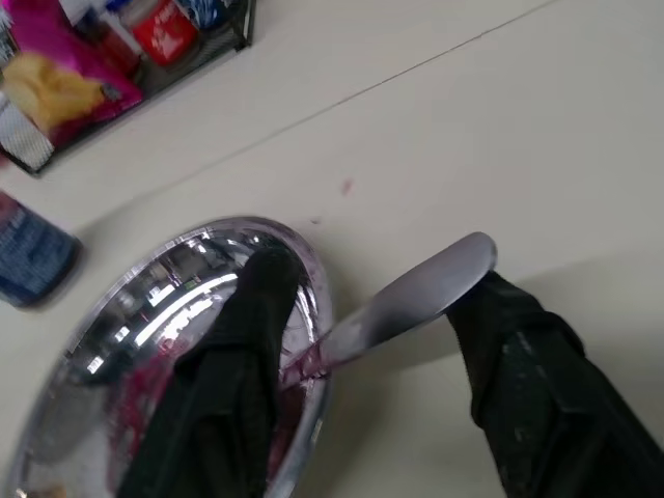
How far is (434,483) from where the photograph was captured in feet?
0.344

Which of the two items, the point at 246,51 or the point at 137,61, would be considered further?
the point at 137,61

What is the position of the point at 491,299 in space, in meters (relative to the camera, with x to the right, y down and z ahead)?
(0.031, 0.010, 0.079)

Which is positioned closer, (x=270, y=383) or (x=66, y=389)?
(x=270, y=383)

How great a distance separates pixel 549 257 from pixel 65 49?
0.472 metres

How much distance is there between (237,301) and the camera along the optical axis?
0.281ft

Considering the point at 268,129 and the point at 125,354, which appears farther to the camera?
the point at 268,129

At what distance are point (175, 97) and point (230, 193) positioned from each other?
0.739ft

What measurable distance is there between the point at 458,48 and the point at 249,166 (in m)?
0.143

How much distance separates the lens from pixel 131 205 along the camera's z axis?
0.329m

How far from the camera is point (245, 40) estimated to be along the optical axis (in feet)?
1.299

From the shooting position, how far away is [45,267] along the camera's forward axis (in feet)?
0.906

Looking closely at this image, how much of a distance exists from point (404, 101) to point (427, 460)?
178mm

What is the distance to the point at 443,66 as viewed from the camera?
0.730 ft

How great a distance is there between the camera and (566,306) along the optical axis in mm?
118

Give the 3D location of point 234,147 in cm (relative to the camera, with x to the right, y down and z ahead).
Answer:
(-6.7, -7.2, 29.4)

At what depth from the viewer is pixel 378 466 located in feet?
0.377

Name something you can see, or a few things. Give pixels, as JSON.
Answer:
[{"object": "spoon", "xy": [409, 300]}]
